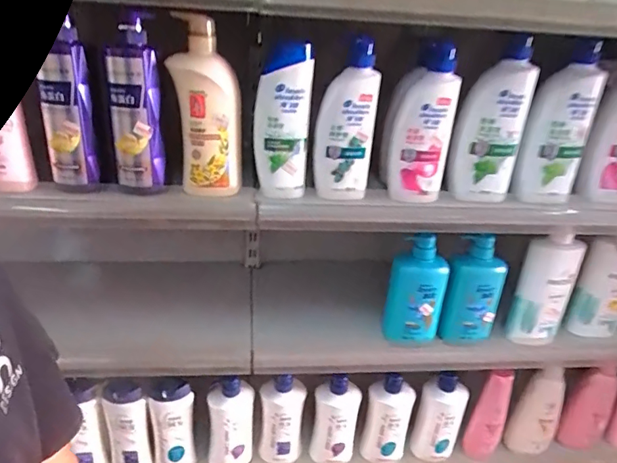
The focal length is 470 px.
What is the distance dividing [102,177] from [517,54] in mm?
634

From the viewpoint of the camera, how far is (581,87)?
0.71 metres

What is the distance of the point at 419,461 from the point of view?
1.04 m

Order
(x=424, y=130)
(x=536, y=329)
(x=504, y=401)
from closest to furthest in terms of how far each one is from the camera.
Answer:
(x=424, y=130) → (x=536, y=329) → (x=504, y=401)

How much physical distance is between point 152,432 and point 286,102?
0.67 meters

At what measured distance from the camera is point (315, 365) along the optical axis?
82.2cm

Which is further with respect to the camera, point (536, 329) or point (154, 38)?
point (536, 329)

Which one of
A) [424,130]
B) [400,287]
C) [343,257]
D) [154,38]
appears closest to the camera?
[154,38]

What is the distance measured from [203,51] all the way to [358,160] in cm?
25.1

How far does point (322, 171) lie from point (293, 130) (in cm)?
7.9

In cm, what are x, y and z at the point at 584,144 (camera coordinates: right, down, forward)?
(43.5, -13.7, 74.7)

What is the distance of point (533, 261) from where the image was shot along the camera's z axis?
0.84m

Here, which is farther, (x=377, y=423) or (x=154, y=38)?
(x=377, y=423)

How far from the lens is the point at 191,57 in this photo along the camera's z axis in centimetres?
60.5

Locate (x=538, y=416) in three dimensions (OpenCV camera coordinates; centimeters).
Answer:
(50.3, 40.5, 103.1)

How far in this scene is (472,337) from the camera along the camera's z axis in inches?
33.65

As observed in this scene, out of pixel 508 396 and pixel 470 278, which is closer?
pixel 470 278

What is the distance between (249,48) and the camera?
842mm

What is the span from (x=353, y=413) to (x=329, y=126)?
58.3cm

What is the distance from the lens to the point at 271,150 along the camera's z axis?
64.5cm

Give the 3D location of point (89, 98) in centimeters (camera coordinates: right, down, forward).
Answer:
(-28.4, -17.2, 60.7)

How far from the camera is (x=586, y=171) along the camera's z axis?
29.67 inches

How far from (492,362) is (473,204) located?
1.063 feet
